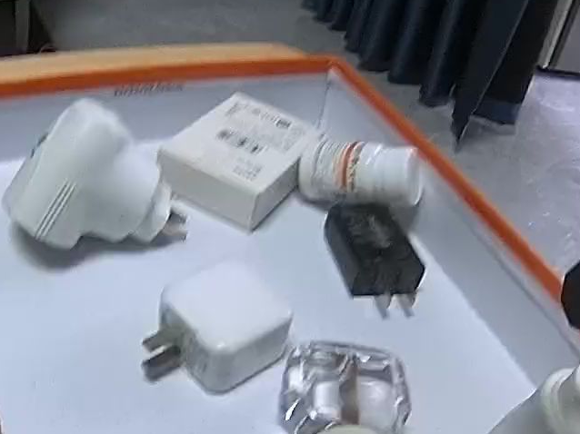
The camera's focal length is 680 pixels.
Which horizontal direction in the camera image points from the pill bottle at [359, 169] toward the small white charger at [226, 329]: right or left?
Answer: Left
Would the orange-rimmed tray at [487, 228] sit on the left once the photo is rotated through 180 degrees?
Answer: Yes
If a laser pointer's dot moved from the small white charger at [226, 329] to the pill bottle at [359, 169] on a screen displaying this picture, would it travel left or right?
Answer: Right
